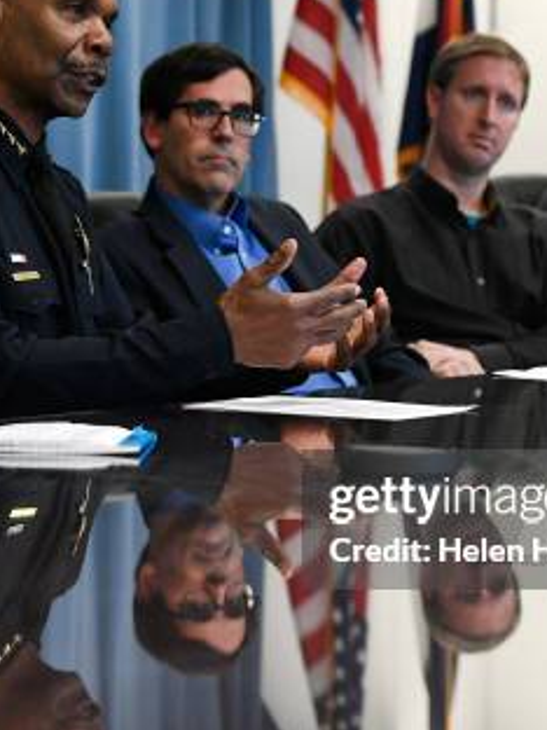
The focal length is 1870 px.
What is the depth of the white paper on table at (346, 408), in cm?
202.7
